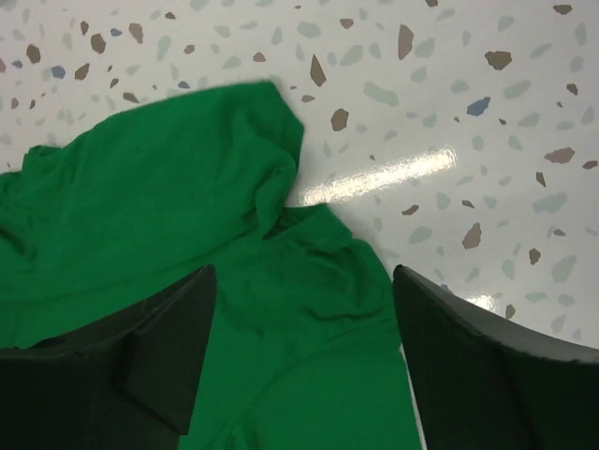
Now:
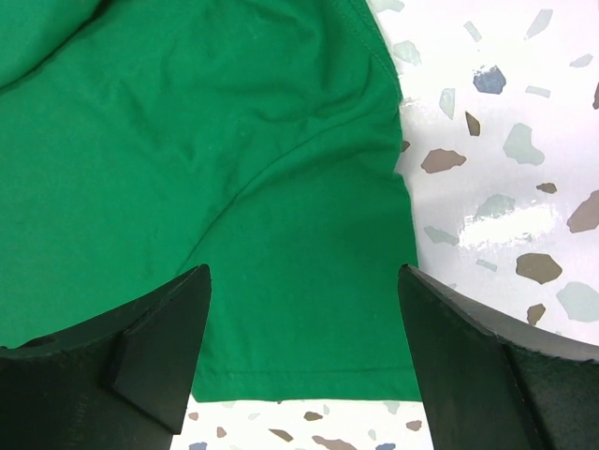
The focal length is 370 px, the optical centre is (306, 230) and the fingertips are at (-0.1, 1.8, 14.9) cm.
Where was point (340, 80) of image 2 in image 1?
[366, 301]
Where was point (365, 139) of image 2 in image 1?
[382, 336]
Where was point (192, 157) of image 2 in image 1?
[262, 337]
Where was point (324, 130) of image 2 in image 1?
[355, 328]
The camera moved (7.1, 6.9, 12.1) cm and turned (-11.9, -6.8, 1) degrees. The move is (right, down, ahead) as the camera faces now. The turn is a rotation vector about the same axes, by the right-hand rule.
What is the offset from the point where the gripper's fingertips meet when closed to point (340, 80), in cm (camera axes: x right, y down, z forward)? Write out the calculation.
In image 1: (366, 301)
Lens distortion: small
With the camera's turn undone = (366, 301) rotated by (11.9, 6.8, -1) degrees = (411, 223)
Parallax in y = 223 - 80 = 143 px
Pixels from centre = 223 - 230 = -7 px
Depth = (focal length × move down - pixels from centre × move ahead) / parallax = (370 × 6.9 - (-7) × 12.1) / 143 = (2553 - (-84.7)) / 143 = 2637.7 / 143 = 18.4 cm
Right of the camera = (x - centre x) × depth / focal length = (340 - 306) × 18.4 / 370 = 1.7 cm
Down from the camera = (y - centre y) × depth / focal length = (80 - 230) × 18.4 / 370 = -7.5 cm
From the fingertips = (right, down, depth) - fingertips = (1.7, -7.5, 18.4) - (-0.1, 1.8, 14.9) = (1.8, -9.3, 3.5) cm
Would closing now pinch that exact spot? no
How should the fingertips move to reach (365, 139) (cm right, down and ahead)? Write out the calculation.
In image 1: (382, 336)
Lens distortion: small
With the camera's turn undone = (382, 336) rotated by (11.9, 6.8, -1) degrees = (427, 257)
Parallax in y = 257 - 139 = 118 px
Pixels from centre = 257 - 230 = 27 px
Depth = (focal length × move down - pixels from centre × move ahead) / parallax = (370 × 6.9 - 27 × 12.1) / 118 = (2553 - 326.7) / 118 = 2226.3 / 118 = 18.9 cm
Right of the camera = (x - centre x) × depth / focal length = (365 - 306) × 18.9 / 370 = 3.0 cm
Down from the camera = (y - centre y) × depth / focal length = (139 - 230) × 18.9 / 370 = -4.6 cm
From the fingertips = (right, down, depth) - fingertips = (3.0, -4.6, 18.9) - (-0.1, 1.8, 14.9) = (3.1, -6.4, 4.0) cm
Would closing now pinch that exact spot? no
